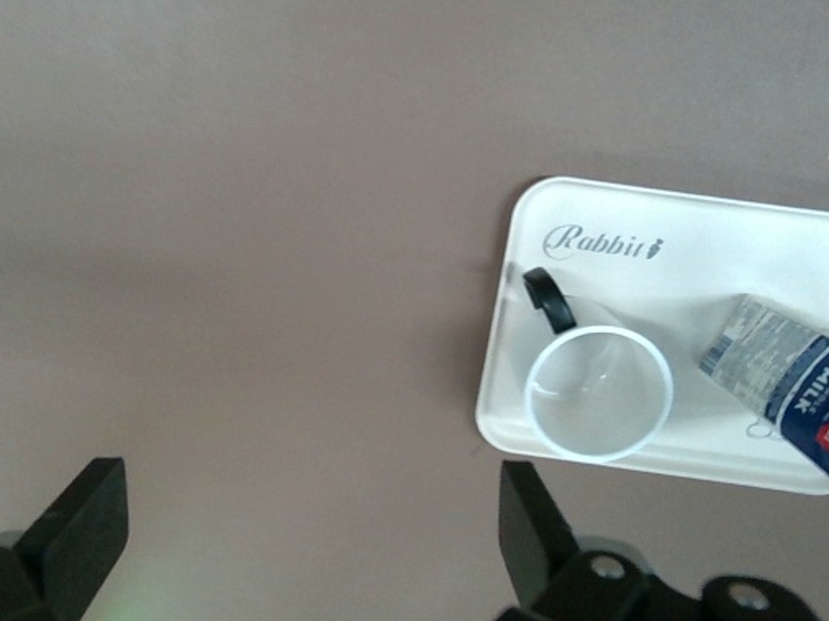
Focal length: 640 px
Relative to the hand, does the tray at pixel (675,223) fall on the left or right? Right
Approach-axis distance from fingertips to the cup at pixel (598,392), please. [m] Approximately 0.326 m
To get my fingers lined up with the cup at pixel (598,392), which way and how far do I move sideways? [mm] Right 202 mm
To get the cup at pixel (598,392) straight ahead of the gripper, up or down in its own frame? Down
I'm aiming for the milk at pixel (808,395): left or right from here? Right
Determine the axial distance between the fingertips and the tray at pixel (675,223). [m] Approximately 0.313 m
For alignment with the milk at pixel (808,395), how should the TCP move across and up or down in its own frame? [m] Right 0.279 m, down 0.039 m
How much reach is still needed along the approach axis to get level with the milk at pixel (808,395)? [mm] Approximately 205 mm
